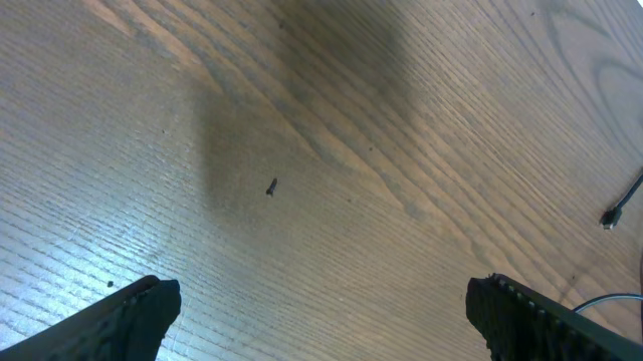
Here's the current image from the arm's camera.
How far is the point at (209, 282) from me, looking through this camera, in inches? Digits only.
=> 8.3
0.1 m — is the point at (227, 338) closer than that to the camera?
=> No.
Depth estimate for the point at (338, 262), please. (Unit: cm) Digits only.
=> 24.3
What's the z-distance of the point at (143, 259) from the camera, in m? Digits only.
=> 0.197
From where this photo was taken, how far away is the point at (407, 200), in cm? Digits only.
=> 26.2
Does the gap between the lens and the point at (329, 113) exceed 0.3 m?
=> No.
